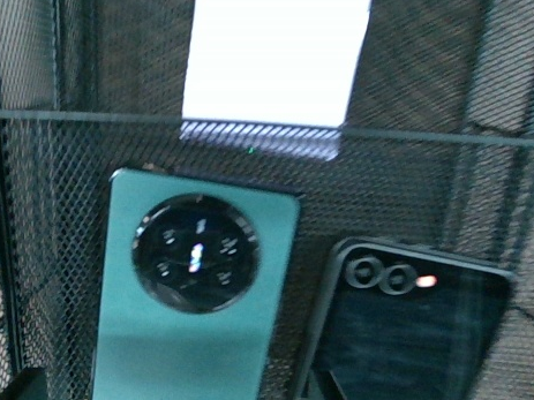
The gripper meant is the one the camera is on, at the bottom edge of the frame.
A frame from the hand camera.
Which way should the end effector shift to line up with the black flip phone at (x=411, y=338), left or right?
The black flip phone at (x=411, y=338)? right.
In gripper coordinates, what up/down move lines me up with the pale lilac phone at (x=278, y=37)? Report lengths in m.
It's 0.135 meters up.
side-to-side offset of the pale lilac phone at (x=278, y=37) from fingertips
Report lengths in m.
It comes to 0.041 meters to the right.
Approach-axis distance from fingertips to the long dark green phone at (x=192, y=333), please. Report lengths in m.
0.014 meters more.
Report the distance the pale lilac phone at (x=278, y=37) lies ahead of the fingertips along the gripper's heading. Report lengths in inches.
1.9 inches ahead.
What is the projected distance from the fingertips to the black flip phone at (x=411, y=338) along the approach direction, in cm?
That'd be 1.1 centimeters.
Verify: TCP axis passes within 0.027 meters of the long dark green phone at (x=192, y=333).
yep
